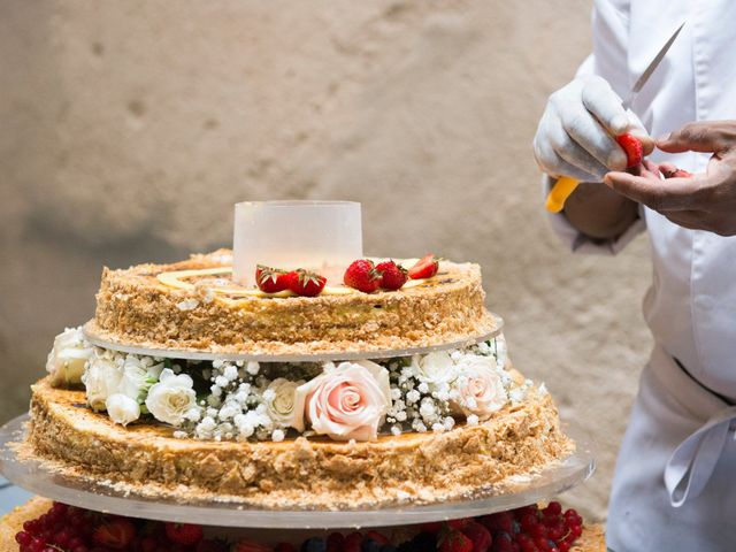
Prompt: I'm curious how long the tiered cake at column 292, row 386 is.
Response: 42 centimeters

Prompt: Range to the white glove at column 584, row 131?
Response: 108 centimeters

Prompt: Measure longest side of the glass cake stand at column 288, row 358.
Response: 35 centimeters

Prompt: Let's figure out how wide the white glove at column 584, row 131 is.
Response: 8 centimeters

Prompt: Estimate the true distance between the tiered cake at column 292, row 386 and the glass cake stand at column 288, row 358.
Response: 3 centimeters

